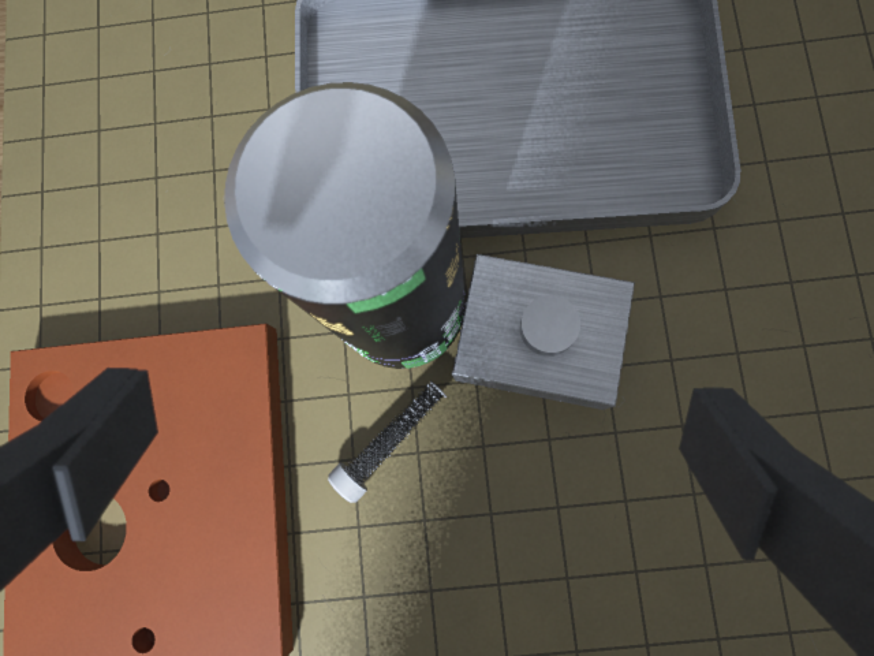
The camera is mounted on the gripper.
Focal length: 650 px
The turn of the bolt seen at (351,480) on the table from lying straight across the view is 46°.
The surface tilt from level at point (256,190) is 0°.
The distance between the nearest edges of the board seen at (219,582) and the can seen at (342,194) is 1 in.
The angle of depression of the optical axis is 79°.
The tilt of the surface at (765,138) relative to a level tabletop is 0°.
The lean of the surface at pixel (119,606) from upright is 90°.
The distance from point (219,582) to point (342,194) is 7 in.
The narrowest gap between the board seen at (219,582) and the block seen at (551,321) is 3 in.
